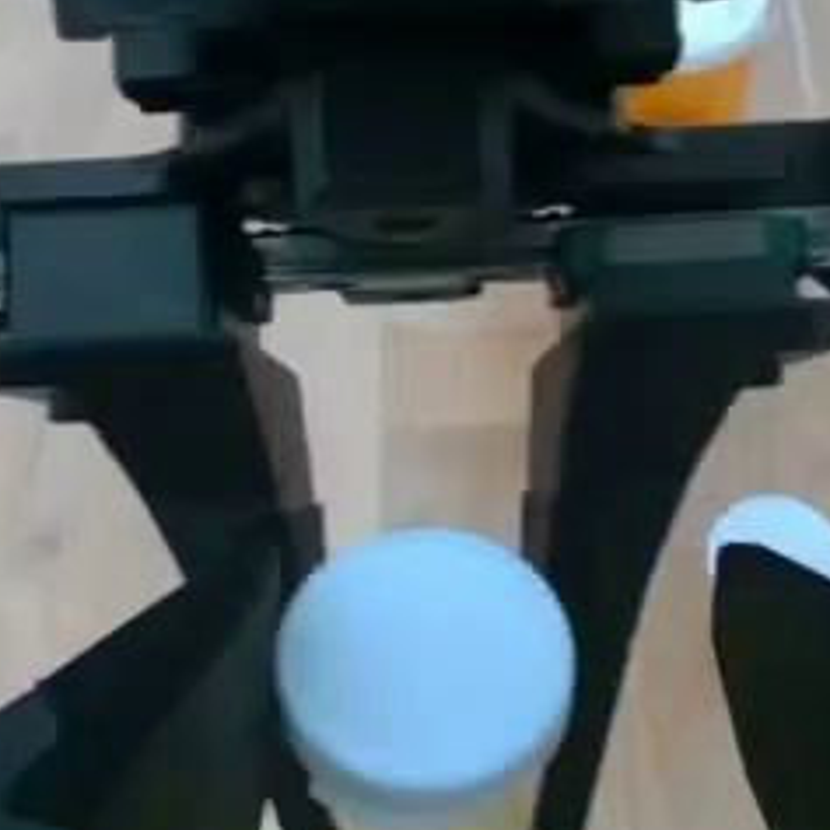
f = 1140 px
(1) Would it be a mistake to say the white cap at 429,632 is farther from the camera than the pill bottle at 698,96?
Solution: Yes
(2) To drag a cursor across this photo from the white cap at 429,632 to the pill bottle at 698,96, which way would you move the mouse, left or right?
Solution: Right
(3) Turning the picture a quarter turn counterclockwise, is the pill bottle at 698,96 then below or above the white cap at 429,632?
Solution: Above
(4) Ranking the objects by how close they appear to the image's bottom edge, closest first, does the white cap at 429,632 rank above the pill bottle at 698,96?
Solution: Yes
